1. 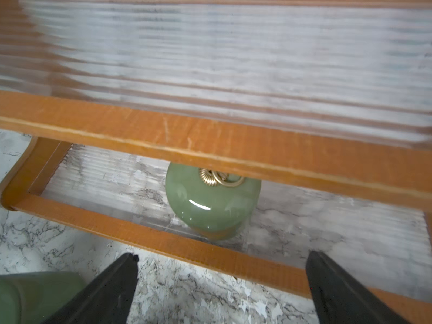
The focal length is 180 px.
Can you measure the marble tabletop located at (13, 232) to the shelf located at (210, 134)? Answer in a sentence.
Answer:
It comes to 30.9 centimeters.
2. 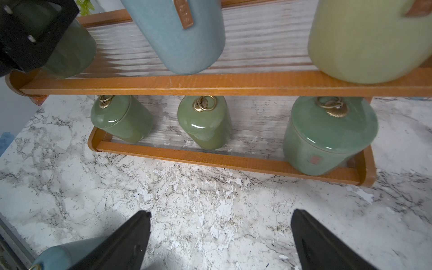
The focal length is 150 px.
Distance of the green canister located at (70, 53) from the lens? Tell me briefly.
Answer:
18.3 centimeters or so.
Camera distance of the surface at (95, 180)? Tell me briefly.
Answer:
Approximately 31.9 centimeters.
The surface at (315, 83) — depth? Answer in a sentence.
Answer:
I'd estimate 12.2 centimeters.
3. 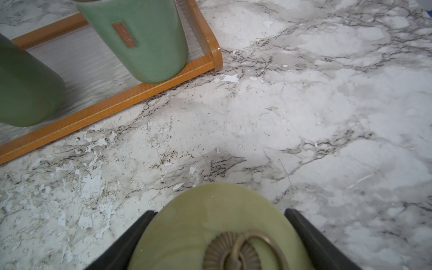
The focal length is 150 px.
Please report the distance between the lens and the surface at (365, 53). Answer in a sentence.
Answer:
I'd say 19.7 centimeters.
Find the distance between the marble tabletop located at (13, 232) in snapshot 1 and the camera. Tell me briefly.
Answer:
About 23.0 centimeters from the camera.
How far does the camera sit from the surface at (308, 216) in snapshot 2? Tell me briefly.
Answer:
Roughly 8.5 centimeters from the viewpoint.
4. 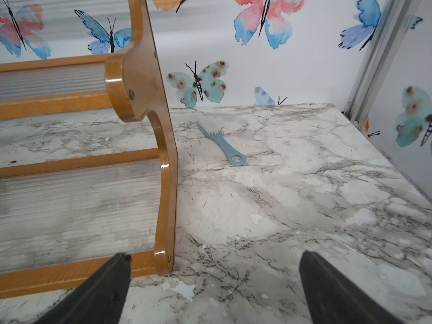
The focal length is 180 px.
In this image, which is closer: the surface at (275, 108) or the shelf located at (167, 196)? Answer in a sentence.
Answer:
The shelf located at (167, 196) is nearer.
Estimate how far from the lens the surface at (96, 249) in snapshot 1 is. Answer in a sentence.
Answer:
The depth is 21.1 centimeters.
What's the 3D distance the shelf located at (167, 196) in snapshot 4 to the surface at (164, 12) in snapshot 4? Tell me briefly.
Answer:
36.2 centimeters
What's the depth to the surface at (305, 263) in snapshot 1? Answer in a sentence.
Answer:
Its depth is about 18.5 centimeters.
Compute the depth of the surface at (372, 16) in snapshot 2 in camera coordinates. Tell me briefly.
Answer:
Close to 8.2 centimeters.
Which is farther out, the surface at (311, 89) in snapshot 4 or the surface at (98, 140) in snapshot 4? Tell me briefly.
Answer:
Probably the surface at (311, 89) in snapshot 4.
